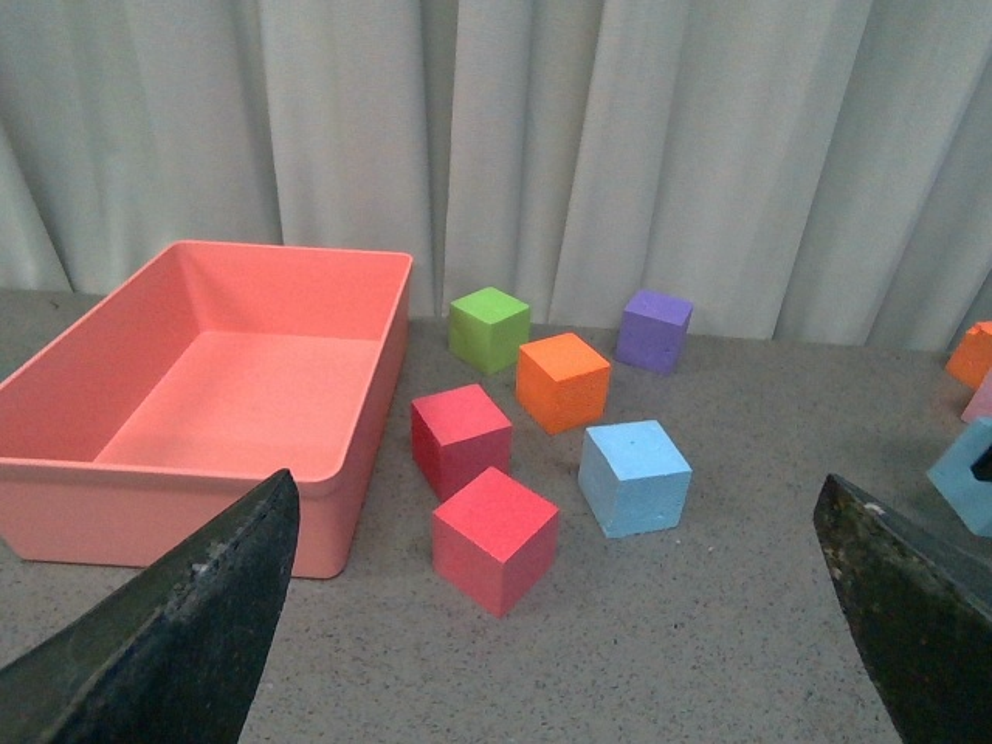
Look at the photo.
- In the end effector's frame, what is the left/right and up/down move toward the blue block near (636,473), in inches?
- Go 3.5 inches to the right and 8.2 inches down.
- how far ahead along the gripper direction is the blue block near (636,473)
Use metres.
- It's 0.266 metres.
